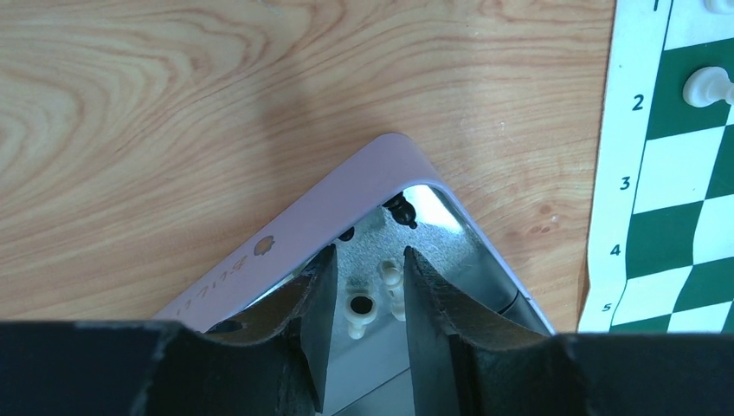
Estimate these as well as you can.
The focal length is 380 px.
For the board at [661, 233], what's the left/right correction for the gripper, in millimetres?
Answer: 147 millimetres right
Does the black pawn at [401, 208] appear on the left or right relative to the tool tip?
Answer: Right
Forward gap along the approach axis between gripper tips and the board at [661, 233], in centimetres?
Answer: Roughly 3 centimetres
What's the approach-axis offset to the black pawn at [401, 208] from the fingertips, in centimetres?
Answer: Roughly 2 centimetres
